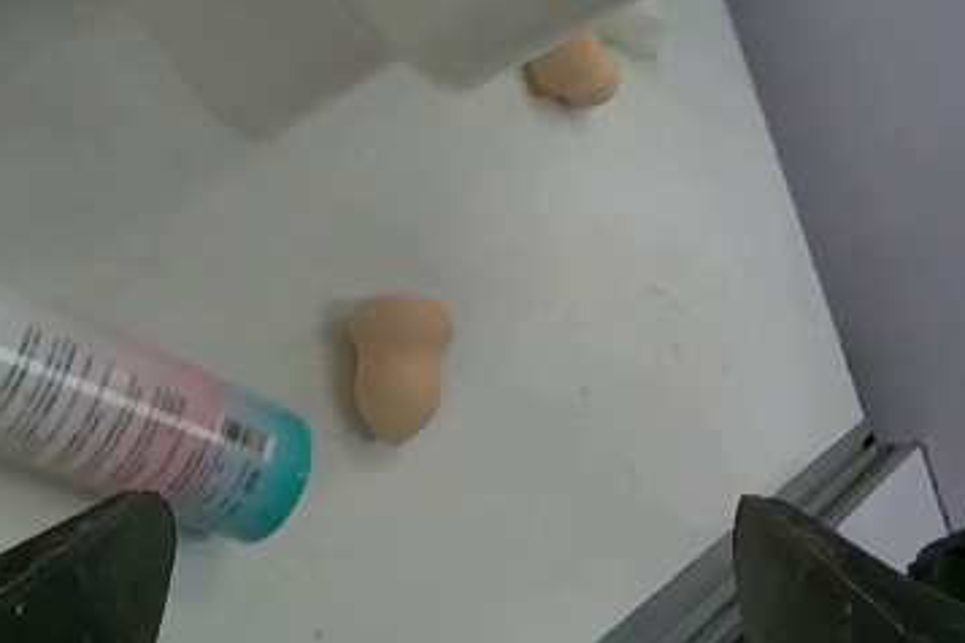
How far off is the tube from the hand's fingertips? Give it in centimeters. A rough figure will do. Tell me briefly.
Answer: approx 16 cm
